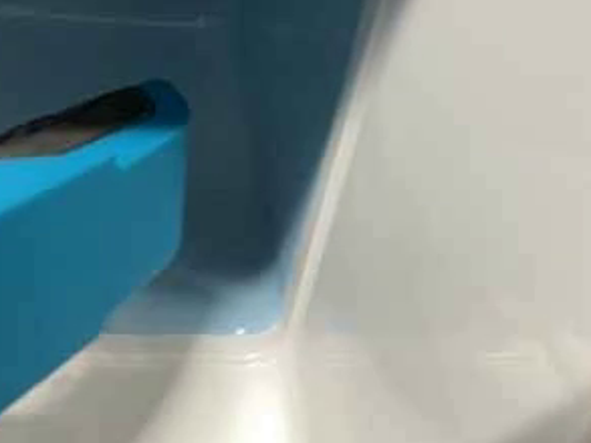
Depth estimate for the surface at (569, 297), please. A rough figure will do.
~9 cm
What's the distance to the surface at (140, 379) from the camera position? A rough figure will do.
~18 cm
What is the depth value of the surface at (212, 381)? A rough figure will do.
~19 cm
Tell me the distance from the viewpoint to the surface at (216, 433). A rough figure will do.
~18 cm
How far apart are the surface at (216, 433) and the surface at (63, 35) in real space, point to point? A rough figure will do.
~13 cm
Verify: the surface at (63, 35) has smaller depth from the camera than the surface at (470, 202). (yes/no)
No
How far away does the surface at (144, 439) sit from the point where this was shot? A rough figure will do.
~18 cm
